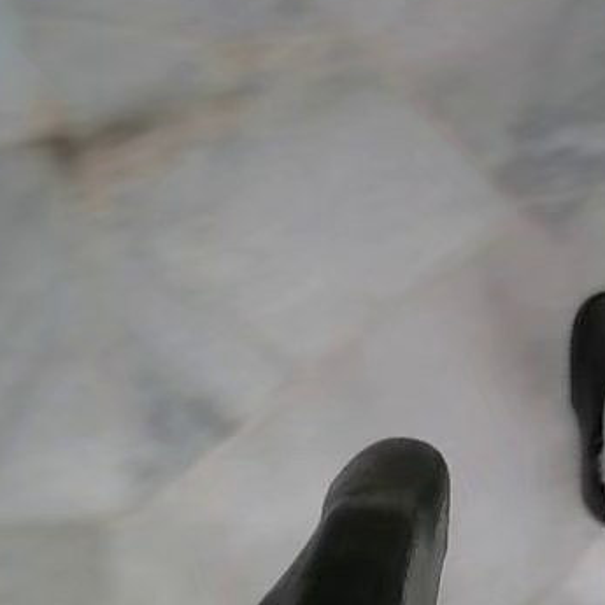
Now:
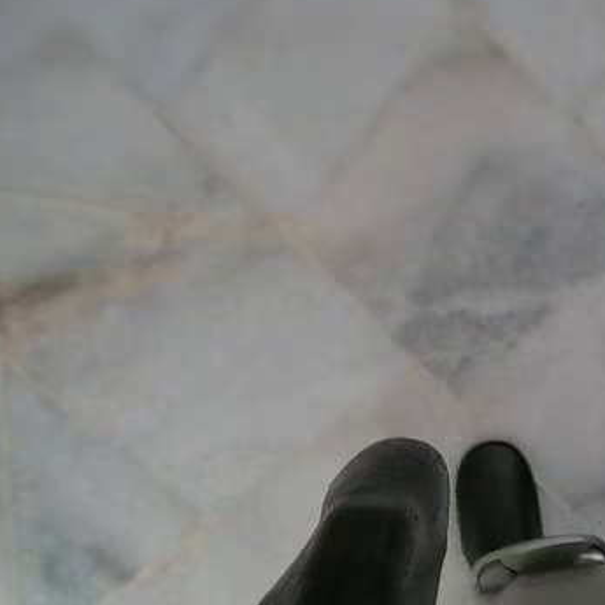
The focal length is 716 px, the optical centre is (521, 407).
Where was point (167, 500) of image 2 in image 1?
[264, 354]
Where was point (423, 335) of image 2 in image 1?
[524, 176]
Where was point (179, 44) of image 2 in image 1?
out of view
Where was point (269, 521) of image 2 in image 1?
[367, 375]
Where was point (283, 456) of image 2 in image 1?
[379, 308]
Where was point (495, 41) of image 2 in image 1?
out of view
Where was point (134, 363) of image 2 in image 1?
[221, 210]
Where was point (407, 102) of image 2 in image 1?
out of view
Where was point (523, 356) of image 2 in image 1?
out of view
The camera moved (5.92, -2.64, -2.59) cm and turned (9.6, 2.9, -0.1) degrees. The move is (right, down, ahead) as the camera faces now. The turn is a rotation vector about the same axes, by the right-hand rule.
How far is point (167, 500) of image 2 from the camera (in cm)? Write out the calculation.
In image 1: (264, 354)
Lens distortion: small
With the camera's turn undone = (264, 354) rotated by (-9.6, -2.9, 0.1) degrees = (222, 474)
Shift in x = 222 - 167 = 55 px
Pixels from centre = 222 - 521 = -299 px
Depth = (focal length * move right - pixels from centre * move ahead) / shift = (716 * 5.92 - (-299) * (-2.59)) / 55 = (4238.72 - 774.41) / 55 = 3464.31 / 55 = 63.0 cm
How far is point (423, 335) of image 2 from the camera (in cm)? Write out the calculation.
In image 1: (524, 176)
Lens distortion: small
With the camera's turn undone = (524, 176) rotated by (-9.6, -2.9, 0.1) degrees = (489, 303)
Shift in x = 489 - 423 = 66 px
Pixels from centre = 489 - 521 = -32 px
Depth = (focal length * move right - pixels from centre * move ahead) / shift = (716 * 5.92 - (-32) * (-2.59)) / 66 = (4238.72 - 82.88) / 66 = 4155.84 / 66 = 63.0 cm
